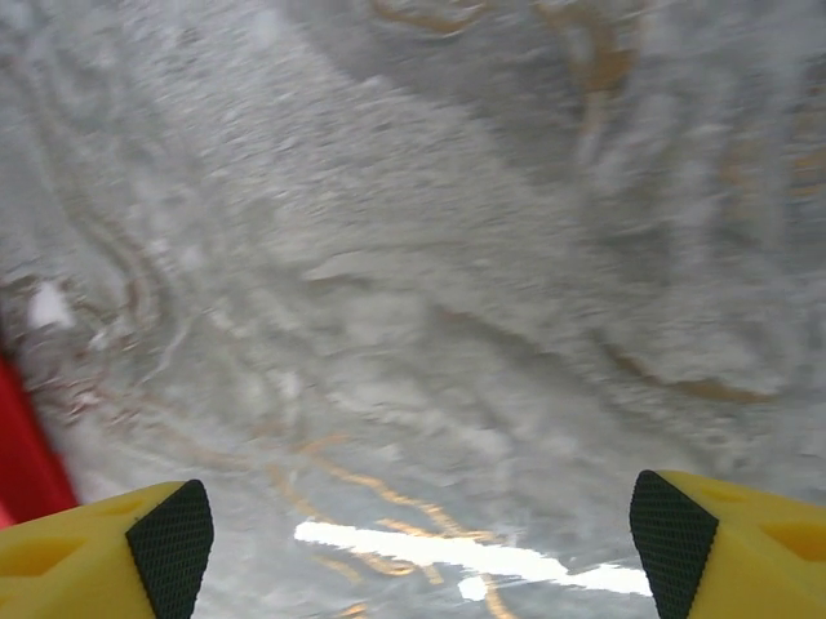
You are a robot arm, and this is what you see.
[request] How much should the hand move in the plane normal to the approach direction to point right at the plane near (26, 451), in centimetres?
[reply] Left by 14.1 cm, then down by 5.1 cm.
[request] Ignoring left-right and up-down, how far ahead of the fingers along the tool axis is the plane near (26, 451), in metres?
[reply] 0.072 m.
